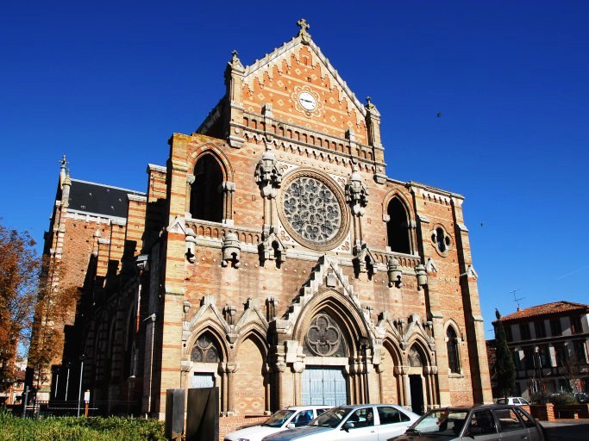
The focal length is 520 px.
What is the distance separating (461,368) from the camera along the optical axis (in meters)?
29.6

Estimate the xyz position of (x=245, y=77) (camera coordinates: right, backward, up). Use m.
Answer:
(-2.60, -27.56, 7.59)

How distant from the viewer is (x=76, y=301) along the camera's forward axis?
3318cm

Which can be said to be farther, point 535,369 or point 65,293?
point 535,369

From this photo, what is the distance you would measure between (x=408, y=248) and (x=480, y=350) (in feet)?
23.4

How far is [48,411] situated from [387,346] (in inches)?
818

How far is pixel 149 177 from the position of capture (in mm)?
27056

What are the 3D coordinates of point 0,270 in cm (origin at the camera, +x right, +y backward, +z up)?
(-1515, -2688, -260)

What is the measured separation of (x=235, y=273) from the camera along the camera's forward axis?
23.5m

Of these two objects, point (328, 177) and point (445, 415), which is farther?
point (328, 177)

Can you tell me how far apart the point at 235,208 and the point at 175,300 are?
225 inches

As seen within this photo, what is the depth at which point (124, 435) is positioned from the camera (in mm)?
12755

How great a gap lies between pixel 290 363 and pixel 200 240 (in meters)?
6.64

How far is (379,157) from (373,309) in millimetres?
9286

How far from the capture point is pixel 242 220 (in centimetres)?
2490

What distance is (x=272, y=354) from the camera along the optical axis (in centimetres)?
2275

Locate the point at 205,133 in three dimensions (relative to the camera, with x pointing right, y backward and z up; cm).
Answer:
(-515, -3028, 503)

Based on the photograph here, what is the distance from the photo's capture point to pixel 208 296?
22201mm

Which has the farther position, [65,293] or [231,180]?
[65,293]

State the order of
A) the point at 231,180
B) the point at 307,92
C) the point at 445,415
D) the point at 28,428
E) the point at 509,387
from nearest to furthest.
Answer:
1. the point at 445,415
2. the point at 28,428
3. the point at 231,180
4. the point at 307,92
5. the point at 509,387

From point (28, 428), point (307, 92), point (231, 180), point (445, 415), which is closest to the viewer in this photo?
point (445, 415)

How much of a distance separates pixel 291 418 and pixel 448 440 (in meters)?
6.09

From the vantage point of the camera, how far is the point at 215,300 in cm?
2233
